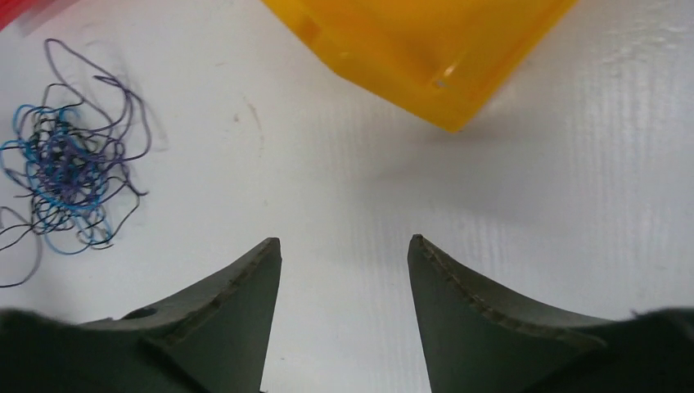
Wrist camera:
The side of the gripper that the yellow bin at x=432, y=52 is on is the right.
